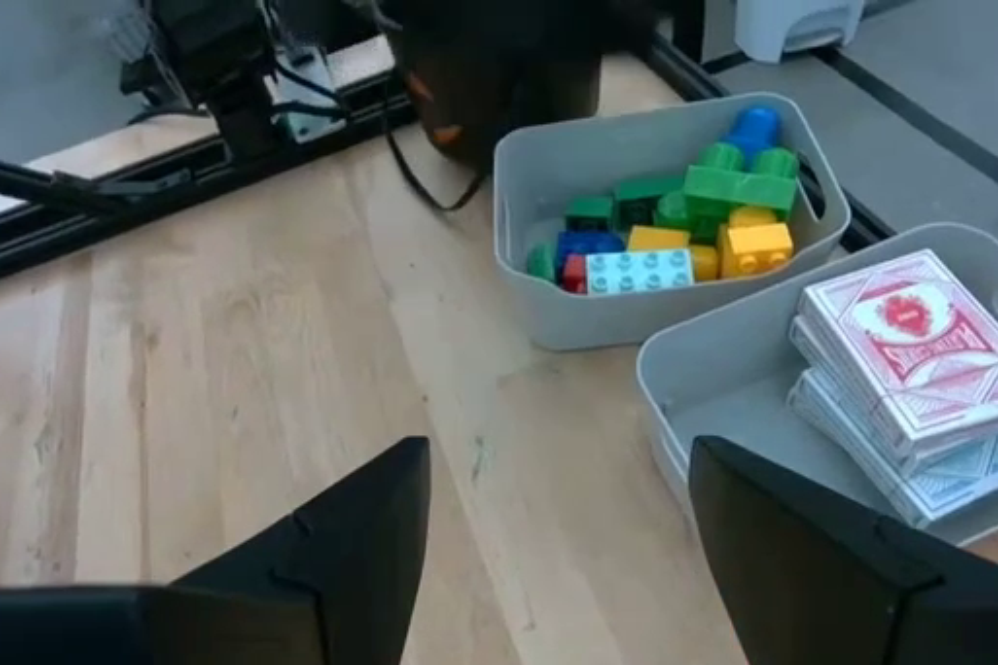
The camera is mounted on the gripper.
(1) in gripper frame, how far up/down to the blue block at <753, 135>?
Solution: up by 4.7 centimetres
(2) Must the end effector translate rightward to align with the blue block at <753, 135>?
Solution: yep
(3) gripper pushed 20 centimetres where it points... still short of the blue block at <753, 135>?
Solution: yep
